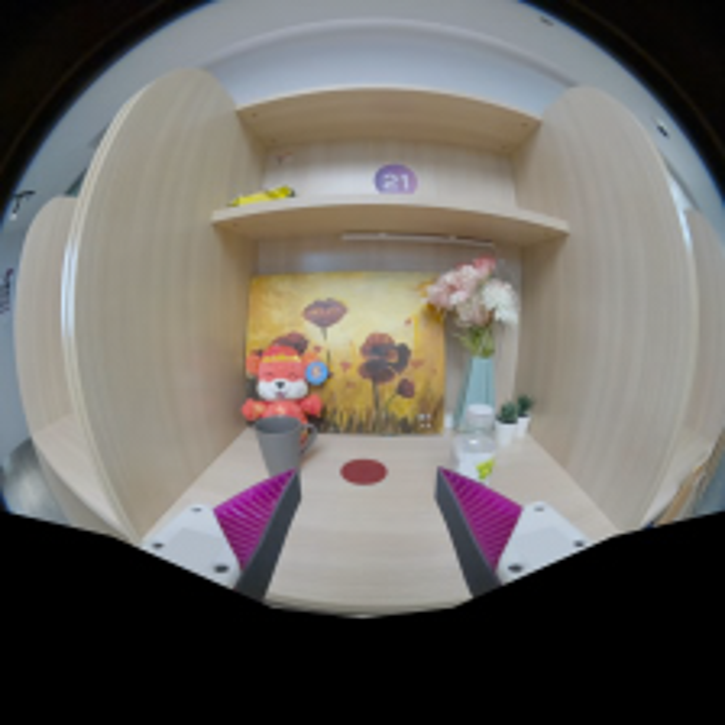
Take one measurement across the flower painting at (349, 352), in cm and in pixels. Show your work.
True size ≈ 48.8 cm
Edge pixels: (247, 352), (441, 352)
Apparent size = 441 − 247 = 194 px
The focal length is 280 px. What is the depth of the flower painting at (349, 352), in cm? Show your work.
Distance = focal length × true size / apparent size = 280 × 48.8 / 194 = 70.4 cm
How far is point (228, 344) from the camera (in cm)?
60.6
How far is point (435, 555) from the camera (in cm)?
30.3
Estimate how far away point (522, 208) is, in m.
0.61
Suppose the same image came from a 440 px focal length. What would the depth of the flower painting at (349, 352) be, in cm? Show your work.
Distance = focal length × true size / apparent size = 440 × 48.8 / 194 = 110.7 cm
